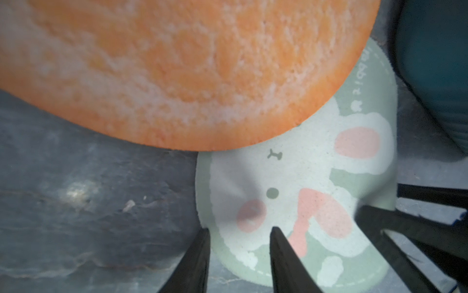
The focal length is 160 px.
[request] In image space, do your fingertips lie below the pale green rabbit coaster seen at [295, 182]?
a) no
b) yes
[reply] b
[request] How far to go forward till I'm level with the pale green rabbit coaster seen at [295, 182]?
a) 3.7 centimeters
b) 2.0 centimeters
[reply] b
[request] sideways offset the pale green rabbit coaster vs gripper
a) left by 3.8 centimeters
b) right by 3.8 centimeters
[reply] b
